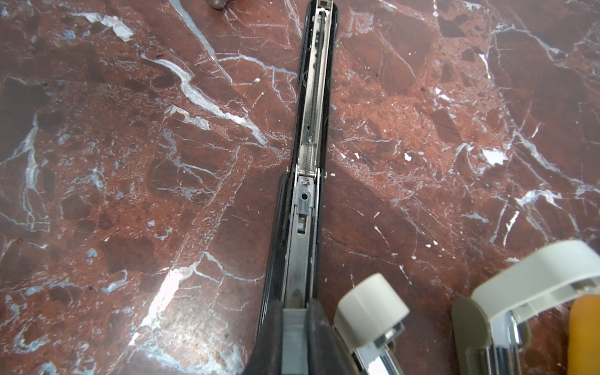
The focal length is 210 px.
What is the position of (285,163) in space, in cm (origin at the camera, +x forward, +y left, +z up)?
(16.2, 0.5, 1.8)

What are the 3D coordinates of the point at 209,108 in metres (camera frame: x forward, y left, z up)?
(0.169, 0.066, 0.060)

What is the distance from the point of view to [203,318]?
132 mm

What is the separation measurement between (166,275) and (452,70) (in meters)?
0.288

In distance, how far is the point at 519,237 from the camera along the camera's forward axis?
163mm

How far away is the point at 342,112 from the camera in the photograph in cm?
17.8

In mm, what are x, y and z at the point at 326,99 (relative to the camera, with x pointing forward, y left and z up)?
(151, -24, 60)

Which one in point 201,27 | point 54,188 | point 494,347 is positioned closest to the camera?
point 494,347

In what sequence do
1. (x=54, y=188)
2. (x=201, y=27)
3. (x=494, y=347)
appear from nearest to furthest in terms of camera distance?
(x=494, y=347) → (x=54, y=188) → (x=201, y=27)

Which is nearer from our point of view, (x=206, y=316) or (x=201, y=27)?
(x=206, y=316)

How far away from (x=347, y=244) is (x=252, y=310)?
7.5 cm

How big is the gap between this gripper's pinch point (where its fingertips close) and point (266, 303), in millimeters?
47

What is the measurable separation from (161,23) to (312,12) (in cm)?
13.3

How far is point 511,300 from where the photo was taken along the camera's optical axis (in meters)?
0.110

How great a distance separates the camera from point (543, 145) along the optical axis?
0.614 ft

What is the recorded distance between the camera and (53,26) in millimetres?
176

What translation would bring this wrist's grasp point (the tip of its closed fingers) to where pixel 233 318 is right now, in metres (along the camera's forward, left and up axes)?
(0.039, 0.036, -0.026)

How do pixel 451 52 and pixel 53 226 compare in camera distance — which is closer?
pixel 53 226

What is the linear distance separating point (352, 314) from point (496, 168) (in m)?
0.189

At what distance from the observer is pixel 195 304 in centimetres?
13.3

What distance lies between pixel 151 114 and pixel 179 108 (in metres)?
0.021

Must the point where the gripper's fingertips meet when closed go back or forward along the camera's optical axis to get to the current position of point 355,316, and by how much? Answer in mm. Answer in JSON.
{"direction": "back", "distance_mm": 17}

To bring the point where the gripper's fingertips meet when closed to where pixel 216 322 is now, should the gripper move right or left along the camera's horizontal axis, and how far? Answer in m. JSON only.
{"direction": "left", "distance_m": 0.046}

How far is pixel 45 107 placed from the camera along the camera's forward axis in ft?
0.518

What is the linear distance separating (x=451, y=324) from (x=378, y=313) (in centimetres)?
11.3

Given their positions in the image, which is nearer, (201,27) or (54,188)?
(54,188)

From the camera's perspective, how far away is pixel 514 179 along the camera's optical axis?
17.6 cm
